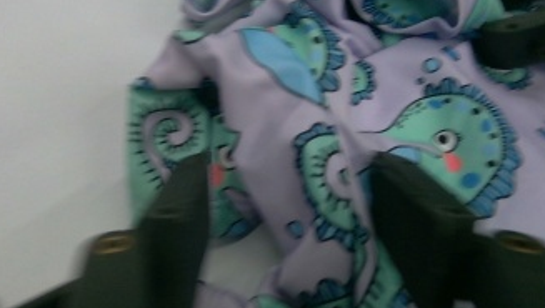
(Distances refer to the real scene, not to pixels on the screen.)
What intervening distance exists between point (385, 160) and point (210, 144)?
0.165 ft

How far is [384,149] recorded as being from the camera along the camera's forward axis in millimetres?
109

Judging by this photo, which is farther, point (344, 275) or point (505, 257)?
point (344, 275)

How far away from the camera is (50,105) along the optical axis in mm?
144

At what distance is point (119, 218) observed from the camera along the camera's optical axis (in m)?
0.128

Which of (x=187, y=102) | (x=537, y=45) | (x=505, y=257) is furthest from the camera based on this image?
(x=537, y=45)

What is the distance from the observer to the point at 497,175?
0.109 m

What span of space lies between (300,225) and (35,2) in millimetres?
171

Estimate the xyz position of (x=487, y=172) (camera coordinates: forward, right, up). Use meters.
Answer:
(0.110, 0.063, -0.005)

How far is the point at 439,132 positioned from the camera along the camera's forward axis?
11.9cm

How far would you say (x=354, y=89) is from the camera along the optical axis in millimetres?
125

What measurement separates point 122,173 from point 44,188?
2.8cm

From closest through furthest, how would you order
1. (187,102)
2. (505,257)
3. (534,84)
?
(505,257)
(187,102)
(534,84)

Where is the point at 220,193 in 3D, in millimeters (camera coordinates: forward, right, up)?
(104, -15, -12)

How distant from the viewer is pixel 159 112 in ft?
0.364

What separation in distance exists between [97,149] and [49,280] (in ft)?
0.166

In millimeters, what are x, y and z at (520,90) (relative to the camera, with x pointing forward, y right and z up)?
(156, 104, 27)

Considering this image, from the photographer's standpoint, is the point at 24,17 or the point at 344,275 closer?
the point at 344,275

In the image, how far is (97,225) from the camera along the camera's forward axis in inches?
4.92

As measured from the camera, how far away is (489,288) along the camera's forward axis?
0.213 feet

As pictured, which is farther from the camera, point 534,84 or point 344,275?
point 534,84

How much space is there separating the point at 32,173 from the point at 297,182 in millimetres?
102
